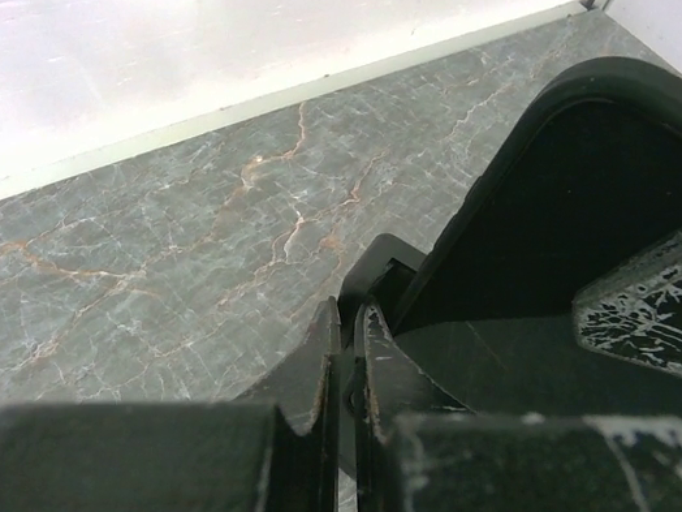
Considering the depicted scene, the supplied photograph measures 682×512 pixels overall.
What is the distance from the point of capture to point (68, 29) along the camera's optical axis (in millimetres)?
328

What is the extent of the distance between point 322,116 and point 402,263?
32.4 centimetres

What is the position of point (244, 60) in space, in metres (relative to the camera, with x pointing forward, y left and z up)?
(0.426, 0.081, 0.163)

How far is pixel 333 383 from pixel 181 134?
0.364 m

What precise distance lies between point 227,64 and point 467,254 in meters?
0.352

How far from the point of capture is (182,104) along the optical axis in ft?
1.390

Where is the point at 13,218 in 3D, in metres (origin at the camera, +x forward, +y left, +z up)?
(0.348, 0.221, 0.026)

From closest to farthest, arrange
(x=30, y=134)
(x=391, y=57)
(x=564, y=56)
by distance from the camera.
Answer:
1. (x=30, y=134)
2. (x=391, y=57)
3. (x=564, y=56)

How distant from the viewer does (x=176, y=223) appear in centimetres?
36.3

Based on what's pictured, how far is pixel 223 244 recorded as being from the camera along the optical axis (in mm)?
360

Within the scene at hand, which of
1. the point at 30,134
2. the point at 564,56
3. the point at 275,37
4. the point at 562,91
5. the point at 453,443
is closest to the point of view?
the point at 453,443

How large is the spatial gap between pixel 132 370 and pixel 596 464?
12.34 inches

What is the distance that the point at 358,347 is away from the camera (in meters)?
0.109

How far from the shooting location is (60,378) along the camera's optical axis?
0.978 feet

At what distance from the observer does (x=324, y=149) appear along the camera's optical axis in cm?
42.0

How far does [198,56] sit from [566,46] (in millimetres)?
398

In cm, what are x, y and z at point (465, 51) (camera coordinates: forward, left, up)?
(51.7, -12.8, 21.1)

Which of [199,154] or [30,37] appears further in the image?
[199,154]

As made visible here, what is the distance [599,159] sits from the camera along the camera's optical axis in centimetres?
8.9

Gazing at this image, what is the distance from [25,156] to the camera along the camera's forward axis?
374mm

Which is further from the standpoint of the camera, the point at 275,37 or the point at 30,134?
the point at 275,37

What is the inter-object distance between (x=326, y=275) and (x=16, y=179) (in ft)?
0.759

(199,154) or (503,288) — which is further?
(199,154)
